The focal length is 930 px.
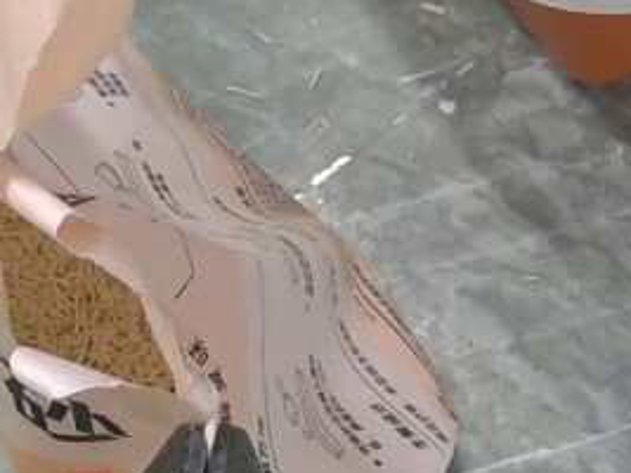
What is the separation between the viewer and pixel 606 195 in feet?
1.131

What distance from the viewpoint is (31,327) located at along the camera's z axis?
149 mm

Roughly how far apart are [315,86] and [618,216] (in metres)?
0.131

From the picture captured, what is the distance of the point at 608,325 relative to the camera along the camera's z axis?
32.4cm

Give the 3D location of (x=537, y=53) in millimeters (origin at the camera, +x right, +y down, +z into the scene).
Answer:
(85, -70, 376)

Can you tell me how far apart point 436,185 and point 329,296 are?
0.539ft

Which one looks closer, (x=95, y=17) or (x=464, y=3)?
(x=95, y=17)

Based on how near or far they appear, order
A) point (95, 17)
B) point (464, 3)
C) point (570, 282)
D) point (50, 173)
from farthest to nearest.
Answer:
point (464, 3)
point (570, 282)
point (50, 173)
point (95, 17)

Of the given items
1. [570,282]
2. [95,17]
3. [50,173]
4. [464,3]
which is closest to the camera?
[95,17]

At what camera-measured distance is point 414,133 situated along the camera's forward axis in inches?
14.66

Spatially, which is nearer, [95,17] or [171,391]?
[95,17]

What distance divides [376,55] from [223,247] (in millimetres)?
234

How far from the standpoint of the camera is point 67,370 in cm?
14.7

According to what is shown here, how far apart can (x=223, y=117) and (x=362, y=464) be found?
225 millimetres

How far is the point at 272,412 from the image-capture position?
17.4 centimetres

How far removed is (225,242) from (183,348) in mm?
30

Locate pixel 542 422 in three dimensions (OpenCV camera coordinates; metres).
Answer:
(0.076, 0.063, 0.314)

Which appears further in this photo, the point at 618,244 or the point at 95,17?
the point at 618,244

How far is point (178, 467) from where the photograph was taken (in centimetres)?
11.7

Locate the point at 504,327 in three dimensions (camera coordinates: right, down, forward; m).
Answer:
(0.066, 0.033, 0.331)

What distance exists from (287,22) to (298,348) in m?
0.248

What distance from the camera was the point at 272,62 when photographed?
1.316 feet

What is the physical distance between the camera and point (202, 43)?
0.414m
